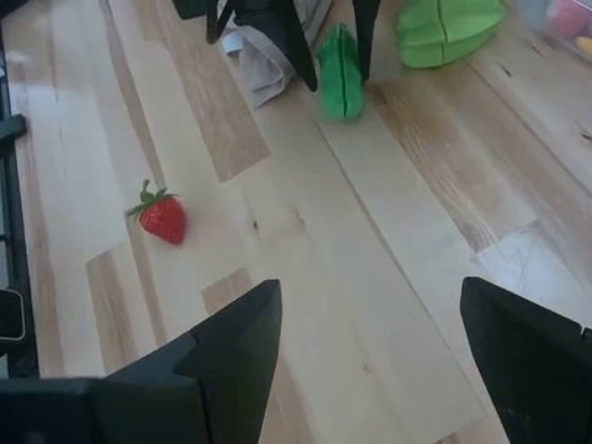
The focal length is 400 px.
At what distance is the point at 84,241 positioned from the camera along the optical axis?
354mm

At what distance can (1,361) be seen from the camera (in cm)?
32.9

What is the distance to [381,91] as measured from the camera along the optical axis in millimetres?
308

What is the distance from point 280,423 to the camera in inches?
9.61

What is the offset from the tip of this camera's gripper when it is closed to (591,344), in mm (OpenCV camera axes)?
(28, 1, -45)

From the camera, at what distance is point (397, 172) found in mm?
278

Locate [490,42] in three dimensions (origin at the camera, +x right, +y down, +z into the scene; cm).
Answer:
(14.8, -13.7, 29.1)

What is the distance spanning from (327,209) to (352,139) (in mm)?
58

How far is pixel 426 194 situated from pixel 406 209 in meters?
0.017

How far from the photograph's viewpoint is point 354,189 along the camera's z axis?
0.935 feet

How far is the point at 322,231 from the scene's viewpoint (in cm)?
28.2

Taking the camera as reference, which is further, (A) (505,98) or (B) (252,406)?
(A) (505,98)

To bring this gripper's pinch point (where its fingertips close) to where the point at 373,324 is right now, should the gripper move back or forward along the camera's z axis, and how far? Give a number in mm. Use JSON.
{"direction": "forward", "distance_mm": 139}

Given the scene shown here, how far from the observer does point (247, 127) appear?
1.114ft

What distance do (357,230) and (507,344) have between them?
19.6cm

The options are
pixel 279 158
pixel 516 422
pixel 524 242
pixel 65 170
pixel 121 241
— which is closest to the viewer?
pixel 516 422

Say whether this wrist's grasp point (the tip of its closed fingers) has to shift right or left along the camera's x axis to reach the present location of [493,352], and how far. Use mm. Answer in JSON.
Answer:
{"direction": "right", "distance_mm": 22}

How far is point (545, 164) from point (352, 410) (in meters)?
0.196

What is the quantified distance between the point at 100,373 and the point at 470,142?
0.310m

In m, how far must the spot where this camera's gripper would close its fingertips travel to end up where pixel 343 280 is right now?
0.157

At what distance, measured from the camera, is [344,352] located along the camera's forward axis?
24.6 cm

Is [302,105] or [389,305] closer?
[389,305]

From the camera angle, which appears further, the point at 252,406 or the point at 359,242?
the point at 359,242

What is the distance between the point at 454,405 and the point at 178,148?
289mm

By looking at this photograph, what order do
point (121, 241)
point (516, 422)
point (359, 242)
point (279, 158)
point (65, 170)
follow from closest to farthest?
point (516, 422) < point (359, 242) < point (279, 158) < point (121, 241) < point (65, 170)

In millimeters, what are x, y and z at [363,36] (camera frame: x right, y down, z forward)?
(47, -129, 274)

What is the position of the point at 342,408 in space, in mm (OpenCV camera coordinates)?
(28, 111, 235)
